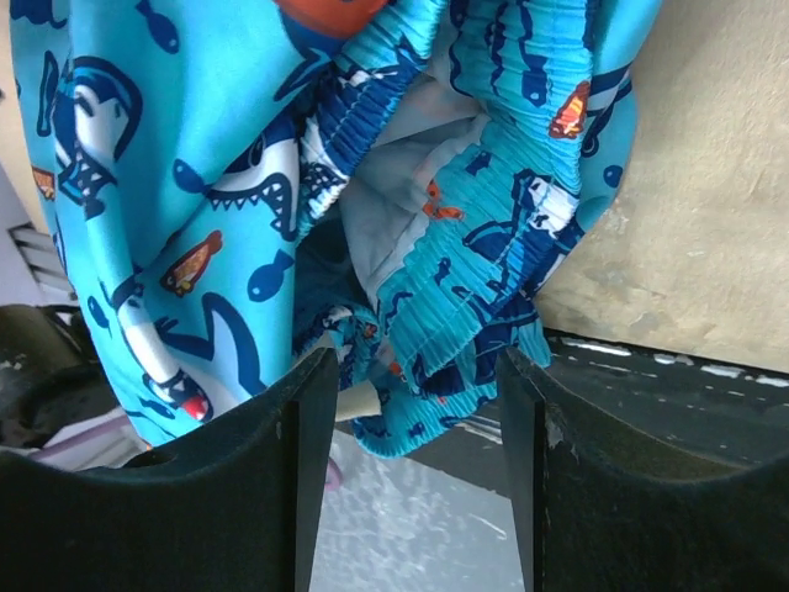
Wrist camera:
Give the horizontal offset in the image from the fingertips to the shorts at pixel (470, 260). My estimate is 0.7 in right.
